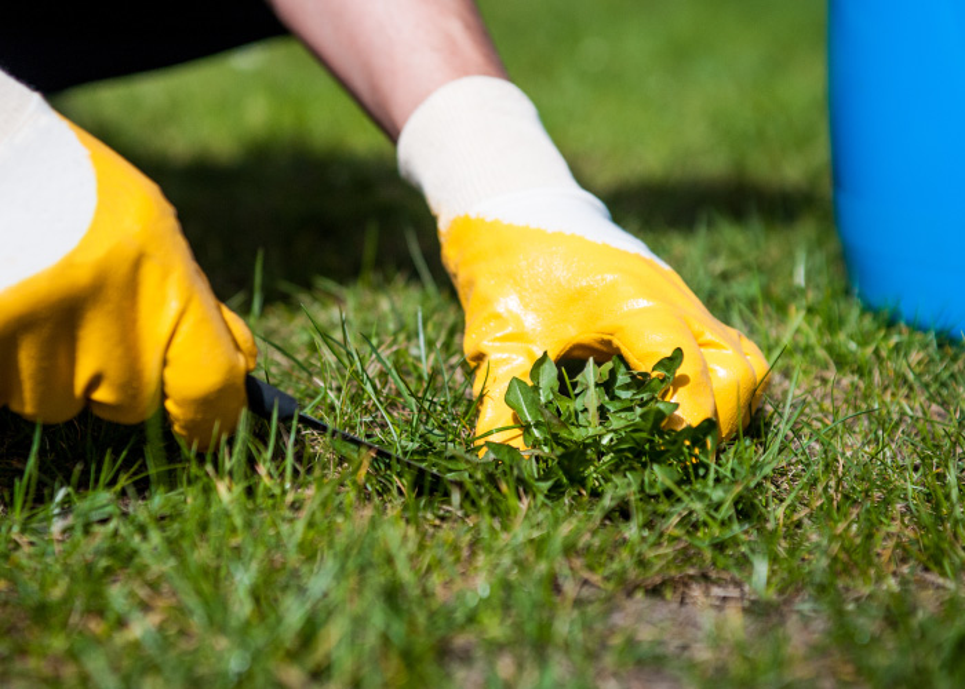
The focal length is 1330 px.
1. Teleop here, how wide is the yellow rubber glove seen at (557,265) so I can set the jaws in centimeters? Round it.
9
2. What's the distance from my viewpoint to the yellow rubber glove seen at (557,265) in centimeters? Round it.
59
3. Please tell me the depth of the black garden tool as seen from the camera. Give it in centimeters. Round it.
55
